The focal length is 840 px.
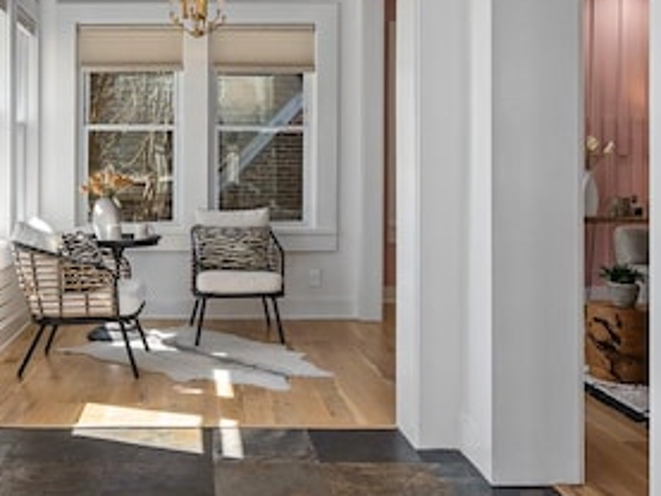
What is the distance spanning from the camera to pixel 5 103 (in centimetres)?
516

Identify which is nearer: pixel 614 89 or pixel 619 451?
pixel 619 451

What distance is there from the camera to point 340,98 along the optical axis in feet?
21.0

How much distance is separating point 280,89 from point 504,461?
3798 millimetres

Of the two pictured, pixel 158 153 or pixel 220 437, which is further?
pixel 158 153

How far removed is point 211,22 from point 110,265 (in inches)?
79.5

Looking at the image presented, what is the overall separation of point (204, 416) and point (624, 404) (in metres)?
2.00

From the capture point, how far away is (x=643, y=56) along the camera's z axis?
754cm

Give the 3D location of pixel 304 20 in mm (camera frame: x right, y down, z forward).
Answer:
(-200, -1724, 6248)

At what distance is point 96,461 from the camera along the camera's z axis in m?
3.37

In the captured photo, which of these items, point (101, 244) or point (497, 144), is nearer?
point (497, 144)

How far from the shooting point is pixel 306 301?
21.4 ft

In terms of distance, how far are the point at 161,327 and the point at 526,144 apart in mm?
3459

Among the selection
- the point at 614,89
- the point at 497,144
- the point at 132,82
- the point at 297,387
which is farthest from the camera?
the point at 614,89

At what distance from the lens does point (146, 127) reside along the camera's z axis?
6.28m

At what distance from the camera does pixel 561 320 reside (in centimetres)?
337

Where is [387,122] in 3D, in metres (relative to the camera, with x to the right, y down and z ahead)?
(0.43, -0.98, 6.60)

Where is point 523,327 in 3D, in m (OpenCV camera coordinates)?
(0.70, 0.28, 3.35)

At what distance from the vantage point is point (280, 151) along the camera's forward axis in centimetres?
650

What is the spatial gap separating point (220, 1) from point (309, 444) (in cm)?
358

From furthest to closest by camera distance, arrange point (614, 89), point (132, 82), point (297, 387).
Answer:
1. point (614, 89)
2. point (132, 82)
3. point (297, 387)

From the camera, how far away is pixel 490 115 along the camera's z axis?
3.28m

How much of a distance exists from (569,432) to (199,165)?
3.65 metres
